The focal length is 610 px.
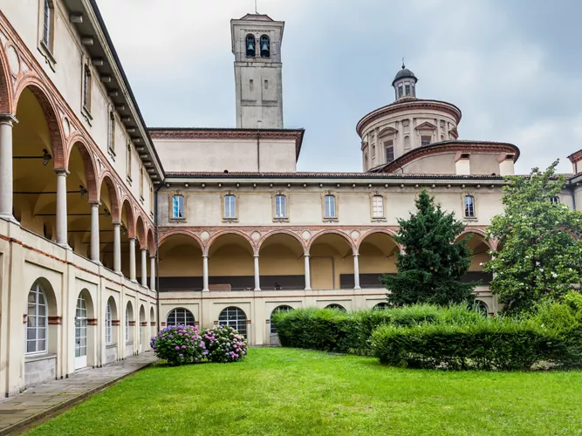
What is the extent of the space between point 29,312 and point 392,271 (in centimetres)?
2820

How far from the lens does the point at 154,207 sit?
33.2 meters

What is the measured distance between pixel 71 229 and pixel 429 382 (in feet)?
76.0

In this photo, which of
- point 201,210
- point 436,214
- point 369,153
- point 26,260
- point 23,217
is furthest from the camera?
point 369,153

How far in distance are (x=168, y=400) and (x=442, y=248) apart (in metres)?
19.5

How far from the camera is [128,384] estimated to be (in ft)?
43.5

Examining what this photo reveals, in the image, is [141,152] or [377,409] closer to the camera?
[377,409]

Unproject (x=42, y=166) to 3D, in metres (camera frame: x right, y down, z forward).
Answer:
(-8.10, -1.69, 19.78)

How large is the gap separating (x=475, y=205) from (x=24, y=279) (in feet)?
95.9

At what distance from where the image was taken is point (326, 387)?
11803mm

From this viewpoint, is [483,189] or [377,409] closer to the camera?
[377,409]

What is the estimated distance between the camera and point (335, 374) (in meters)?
14.1

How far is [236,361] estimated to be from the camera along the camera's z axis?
62.5 ft

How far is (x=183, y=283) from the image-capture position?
3717cm

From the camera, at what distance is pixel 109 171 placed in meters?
20.1

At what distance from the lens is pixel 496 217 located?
30012 millimetres

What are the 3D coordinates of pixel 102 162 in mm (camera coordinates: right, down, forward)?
(-5918, -1740, 19100)

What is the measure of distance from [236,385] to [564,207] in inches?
867

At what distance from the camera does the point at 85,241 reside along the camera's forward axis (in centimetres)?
3287

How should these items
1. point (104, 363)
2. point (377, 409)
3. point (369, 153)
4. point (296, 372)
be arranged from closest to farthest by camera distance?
point (377, 409) → point (296, 372) → point (104, 363) → point (369, 153)

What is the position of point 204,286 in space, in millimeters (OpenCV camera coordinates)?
(-4790, 3797, 33826)

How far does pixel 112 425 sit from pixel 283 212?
2669 centimetres

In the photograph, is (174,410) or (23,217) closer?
(174,410)
